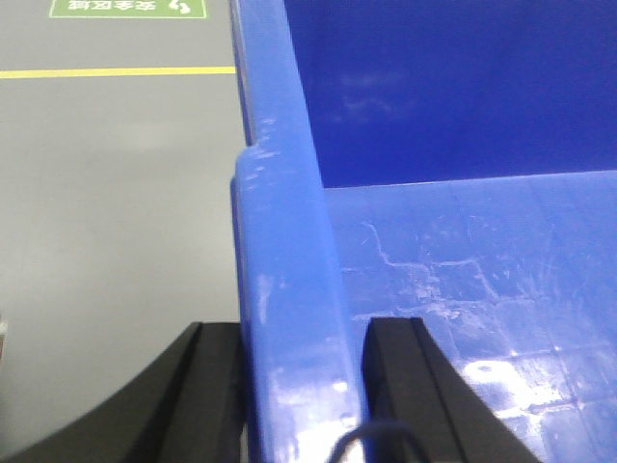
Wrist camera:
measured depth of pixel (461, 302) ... 28.6 centimetres.
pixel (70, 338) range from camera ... 126.3 centimetres.
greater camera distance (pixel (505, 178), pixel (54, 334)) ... Pixel (54, 334).
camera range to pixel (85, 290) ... 129.9 centimetres.
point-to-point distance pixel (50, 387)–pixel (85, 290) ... 24.9 centimetres.
